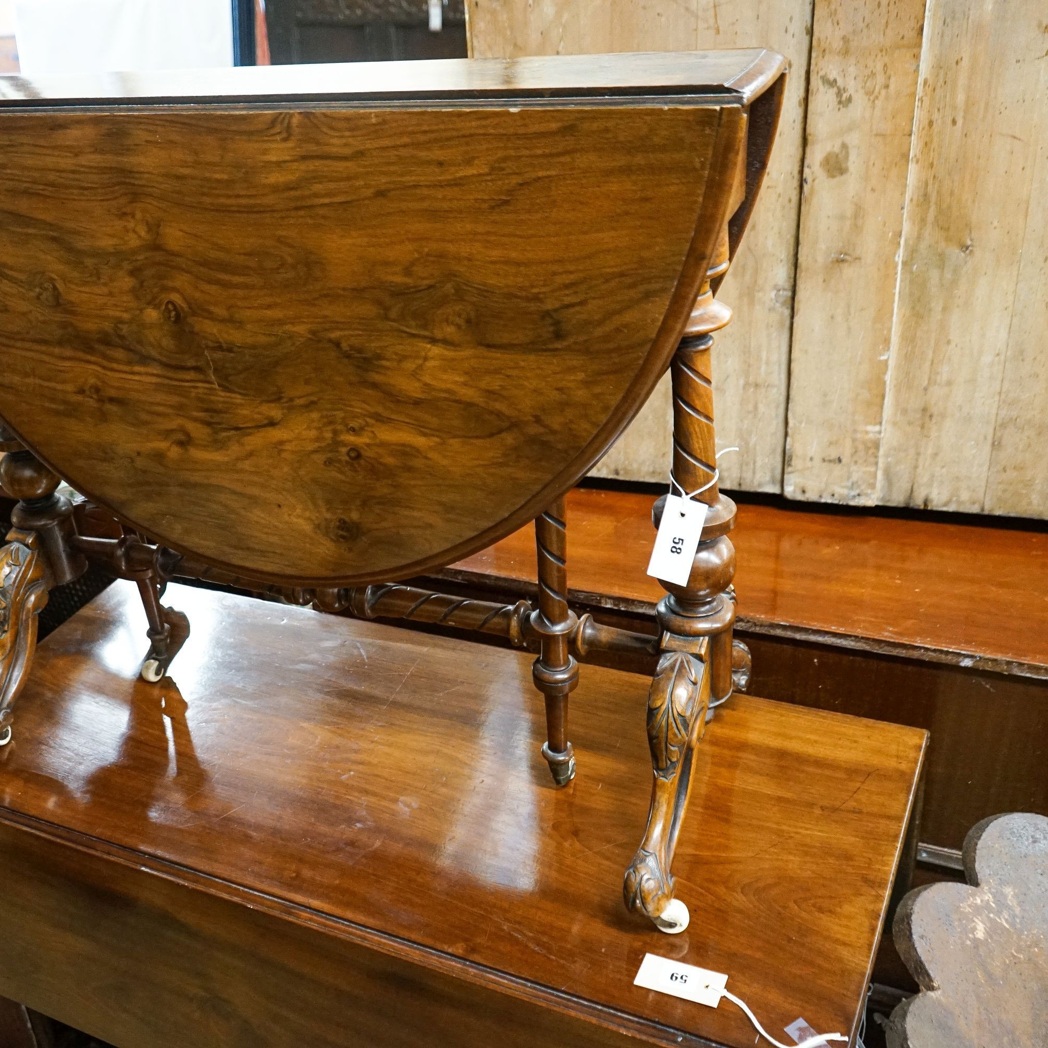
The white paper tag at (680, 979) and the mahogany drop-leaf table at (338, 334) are 0.59 metres apart.
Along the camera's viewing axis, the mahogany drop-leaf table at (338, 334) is 1.31 metres out.
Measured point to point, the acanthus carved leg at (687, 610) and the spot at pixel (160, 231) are 0.54 metres apart.
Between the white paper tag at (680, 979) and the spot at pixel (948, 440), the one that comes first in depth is the white paper tag at (680, 979).
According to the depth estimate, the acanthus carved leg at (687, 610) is 1.37 metres from the camera.
